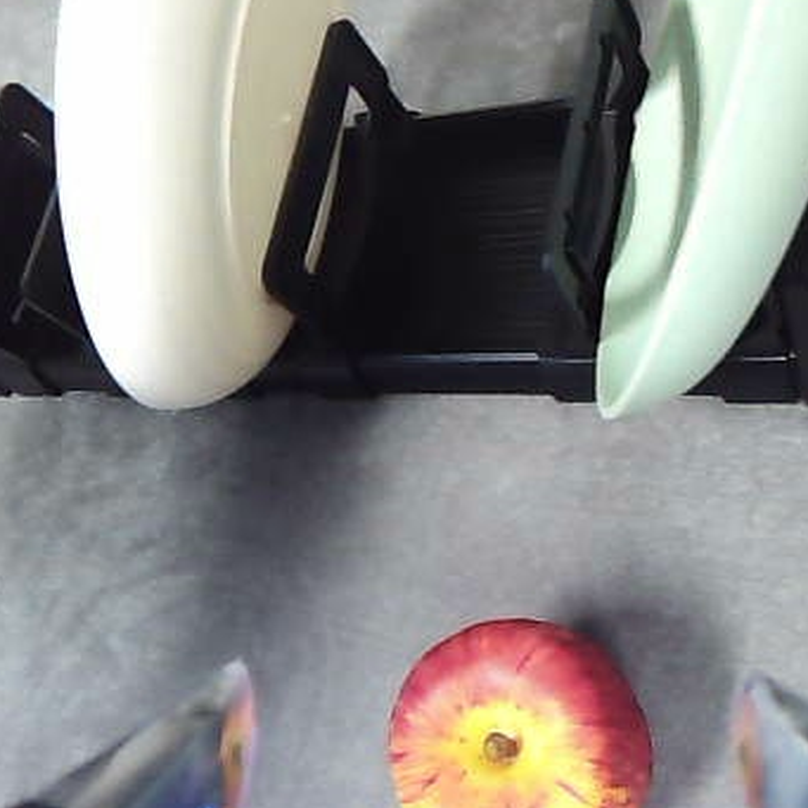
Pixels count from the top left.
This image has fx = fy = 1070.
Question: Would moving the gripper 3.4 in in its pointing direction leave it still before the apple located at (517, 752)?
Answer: Yes.

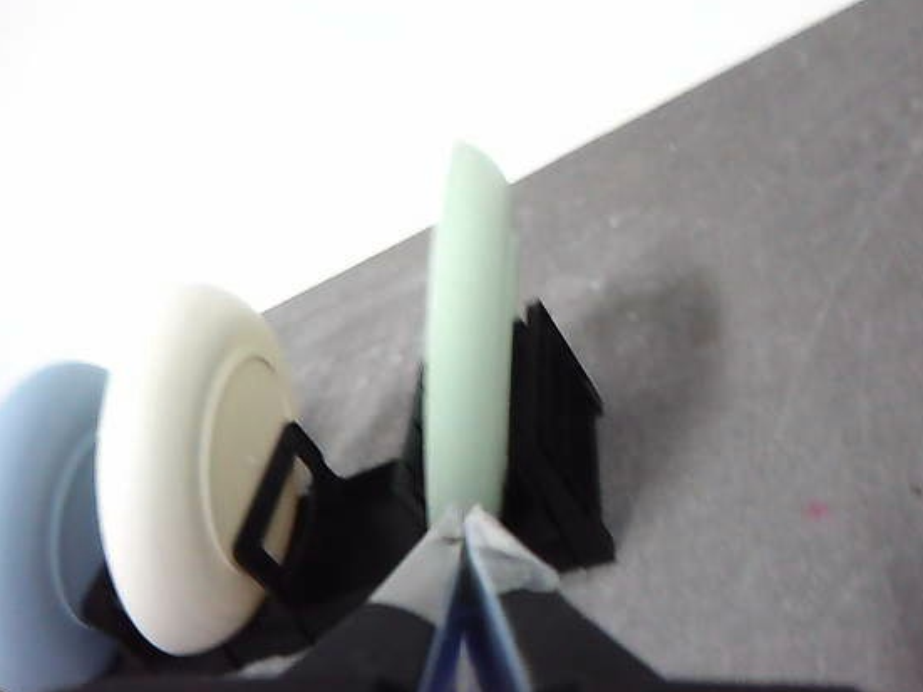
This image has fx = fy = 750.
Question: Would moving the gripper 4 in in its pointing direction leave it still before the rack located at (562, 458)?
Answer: Yes.

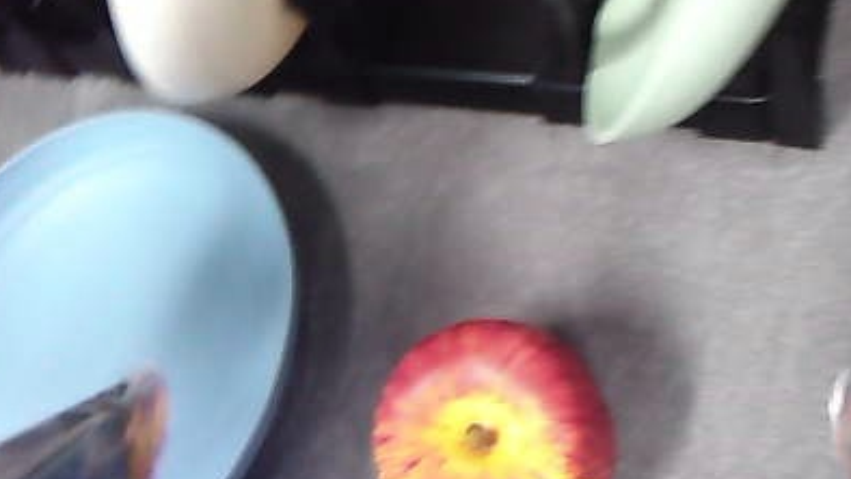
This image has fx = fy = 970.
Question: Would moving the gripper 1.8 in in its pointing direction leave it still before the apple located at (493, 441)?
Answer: Yes.

